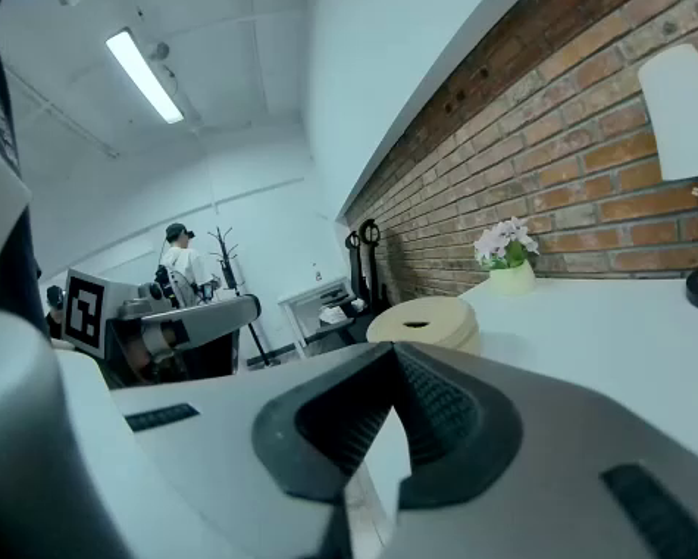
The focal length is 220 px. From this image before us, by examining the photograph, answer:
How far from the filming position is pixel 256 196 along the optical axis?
2879 mm

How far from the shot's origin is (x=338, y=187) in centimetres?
202.2

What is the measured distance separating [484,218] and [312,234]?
2539mm

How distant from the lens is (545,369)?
10.03 inches

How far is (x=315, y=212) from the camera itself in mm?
2965

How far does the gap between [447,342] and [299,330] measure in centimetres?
262.8

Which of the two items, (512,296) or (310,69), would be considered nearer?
(512,296)

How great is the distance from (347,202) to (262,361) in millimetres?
2292

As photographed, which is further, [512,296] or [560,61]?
[512,296]

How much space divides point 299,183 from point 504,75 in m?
2.942

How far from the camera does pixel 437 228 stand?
971mm

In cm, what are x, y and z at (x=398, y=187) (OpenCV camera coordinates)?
(28.0, -52.7, 117.5)

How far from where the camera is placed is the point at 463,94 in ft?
1.604

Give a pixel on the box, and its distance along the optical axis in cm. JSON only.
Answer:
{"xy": [423, 325], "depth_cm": 39.6}

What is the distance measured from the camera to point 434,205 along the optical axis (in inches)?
36.02

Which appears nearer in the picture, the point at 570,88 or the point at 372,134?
the point at 570,88

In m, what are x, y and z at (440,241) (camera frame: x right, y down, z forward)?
(0.437, -0.173, 0.993)

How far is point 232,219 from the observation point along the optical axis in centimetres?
285.5
